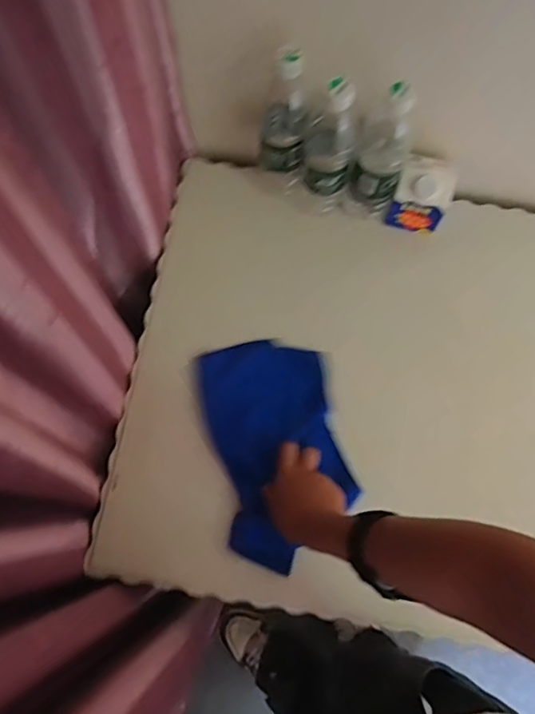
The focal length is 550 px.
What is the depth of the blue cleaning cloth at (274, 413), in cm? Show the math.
Edges: (238, 344), (287, 576)
Real span ≈ 29.8 cm
Apparent span = sqrt((287 - 238)^2 + (576 - 344)^2) = 237 px
Distance = focal length * real span / apparent span = 550 * 29.8 / 237 = 69.2 cm
